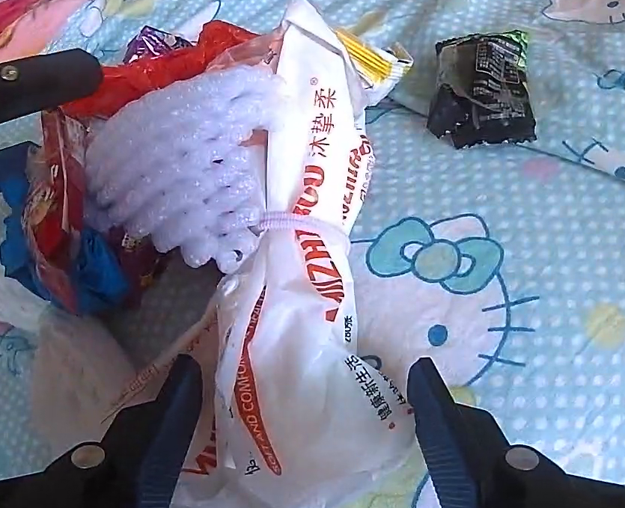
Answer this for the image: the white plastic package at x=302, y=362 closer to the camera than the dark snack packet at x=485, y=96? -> yep
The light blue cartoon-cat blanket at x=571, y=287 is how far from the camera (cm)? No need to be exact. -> 14 cm
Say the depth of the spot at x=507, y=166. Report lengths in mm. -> 172 mm
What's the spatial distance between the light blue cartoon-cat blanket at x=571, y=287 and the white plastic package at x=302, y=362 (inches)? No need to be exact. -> 4 in
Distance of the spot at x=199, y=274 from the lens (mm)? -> 182 mm
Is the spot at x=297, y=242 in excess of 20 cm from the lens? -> nope
